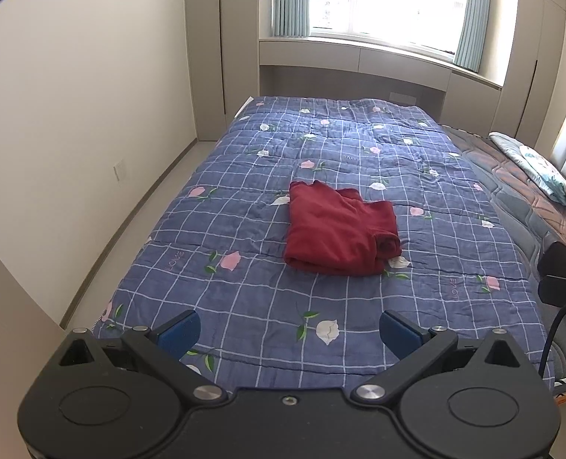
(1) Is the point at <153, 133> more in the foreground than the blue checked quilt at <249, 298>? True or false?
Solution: false
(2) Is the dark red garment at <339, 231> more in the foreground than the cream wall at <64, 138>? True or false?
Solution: true
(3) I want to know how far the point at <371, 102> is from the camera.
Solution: 132.0 centimetres
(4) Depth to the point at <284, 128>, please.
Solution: 109.3 centimetres
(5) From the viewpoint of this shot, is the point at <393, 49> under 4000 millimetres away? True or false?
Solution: true
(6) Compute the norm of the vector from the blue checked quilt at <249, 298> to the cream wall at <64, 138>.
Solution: 110.8 centimetres
